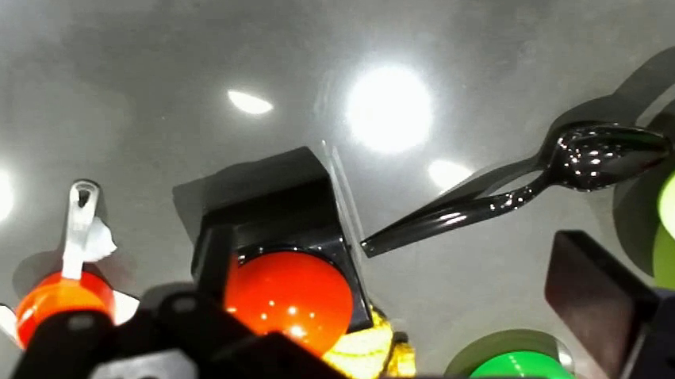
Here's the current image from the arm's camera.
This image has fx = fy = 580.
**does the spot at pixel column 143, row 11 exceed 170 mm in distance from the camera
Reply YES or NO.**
YES

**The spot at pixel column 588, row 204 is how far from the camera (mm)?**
480 mm

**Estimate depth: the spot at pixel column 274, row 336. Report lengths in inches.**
3.8 in

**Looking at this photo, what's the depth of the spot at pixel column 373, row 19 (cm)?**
39.9 cm

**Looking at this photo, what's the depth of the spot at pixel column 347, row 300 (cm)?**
39.3 cm

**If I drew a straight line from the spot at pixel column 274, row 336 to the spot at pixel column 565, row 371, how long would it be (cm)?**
50.8 cm

